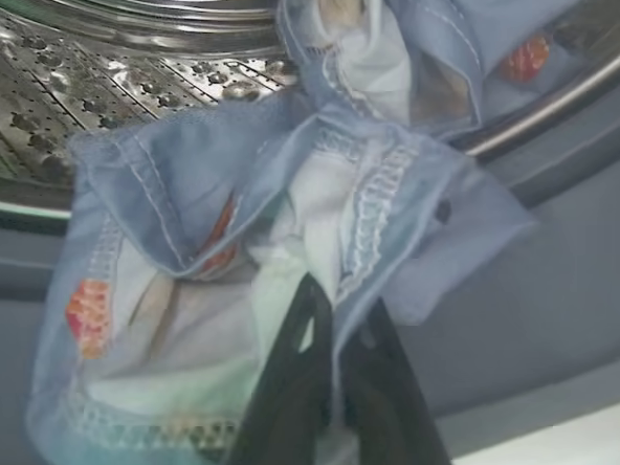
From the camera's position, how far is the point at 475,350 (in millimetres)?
128

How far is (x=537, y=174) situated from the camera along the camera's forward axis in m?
0.15

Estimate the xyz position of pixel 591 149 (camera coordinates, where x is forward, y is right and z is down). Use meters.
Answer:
(0.151, 0.086, -0.026)

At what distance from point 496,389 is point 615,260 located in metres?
0.05

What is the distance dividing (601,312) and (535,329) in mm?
16

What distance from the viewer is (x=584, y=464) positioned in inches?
6.90

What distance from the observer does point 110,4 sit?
0.39 meters

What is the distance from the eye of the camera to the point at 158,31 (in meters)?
0.40

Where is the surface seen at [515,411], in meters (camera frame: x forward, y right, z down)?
(0.119, 0.049, 0.042)

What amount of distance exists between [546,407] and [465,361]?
21mm

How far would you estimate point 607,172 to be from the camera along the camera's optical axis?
14.4 centimetres

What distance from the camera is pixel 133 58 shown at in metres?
0.38

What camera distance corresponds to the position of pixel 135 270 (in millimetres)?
129

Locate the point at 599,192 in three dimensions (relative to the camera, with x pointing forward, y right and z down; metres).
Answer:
(0.142, 0.084, -0.012)

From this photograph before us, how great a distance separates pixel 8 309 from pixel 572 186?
0.528 feet

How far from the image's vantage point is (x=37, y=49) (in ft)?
1.12
